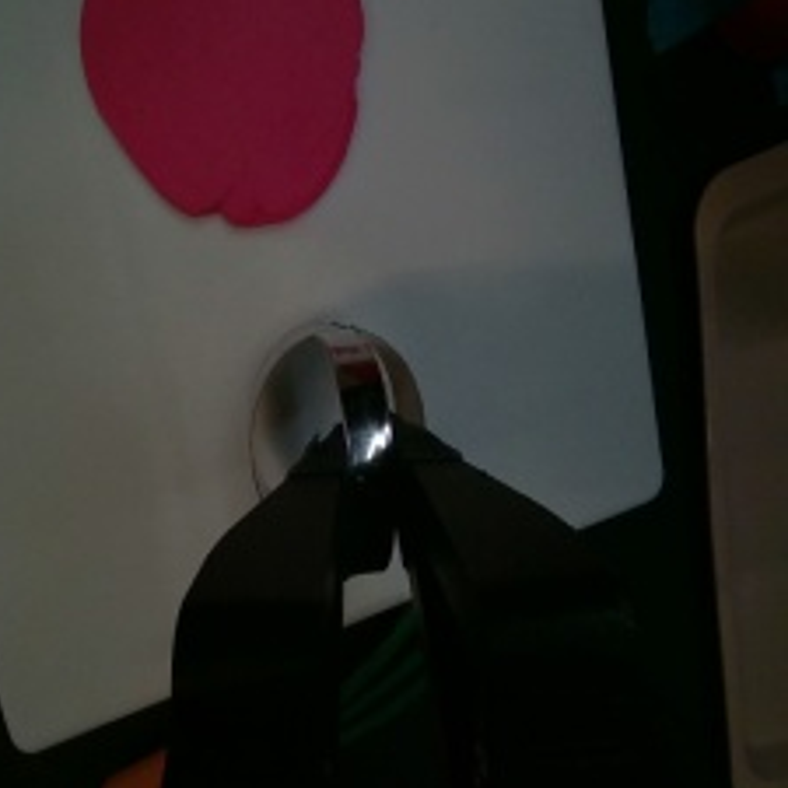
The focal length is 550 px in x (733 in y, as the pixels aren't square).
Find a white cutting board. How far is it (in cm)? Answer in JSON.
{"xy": [103, 467], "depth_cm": 19.8}
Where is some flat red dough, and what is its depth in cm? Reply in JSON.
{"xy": [225, 75], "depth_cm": 19.3}
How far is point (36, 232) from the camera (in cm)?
18.9
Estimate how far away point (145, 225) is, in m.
0.193
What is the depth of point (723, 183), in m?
0.218
